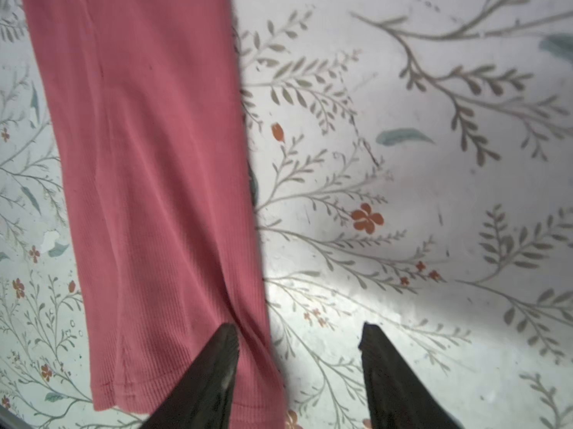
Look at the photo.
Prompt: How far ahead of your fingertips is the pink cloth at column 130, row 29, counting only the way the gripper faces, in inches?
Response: 4.7 in

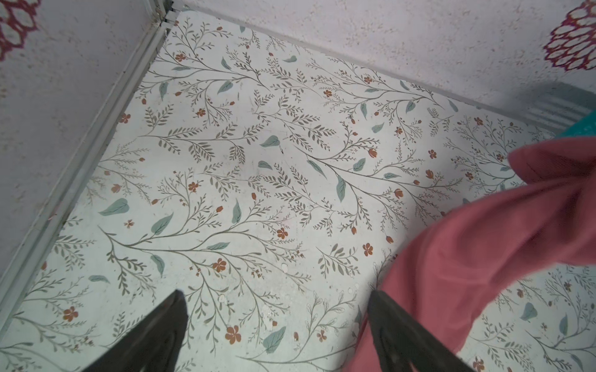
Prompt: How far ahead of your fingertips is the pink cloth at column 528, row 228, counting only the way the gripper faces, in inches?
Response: 5.0 in

